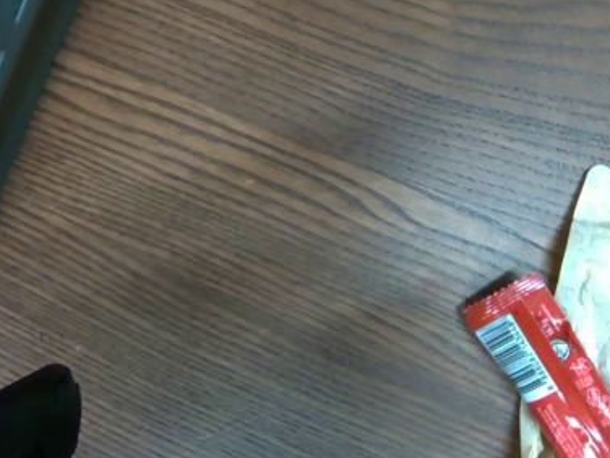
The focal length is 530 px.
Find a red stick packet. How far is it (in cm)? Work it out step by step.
Position in the image: (516, 320)
Endpoints: (534, 415), (597, 377)
Size in the image = sqrt((597 - 534)^2 + (415 - 377)^2) = 74 px
Real size: about 2.8 cm
Depth = focal length * real size / size in the image = 530 * 2.8 / 74 = 20.1 cm
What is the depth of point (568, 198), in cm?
22.1
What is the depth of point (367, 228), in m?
0.223
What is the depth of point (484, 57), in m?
0.226
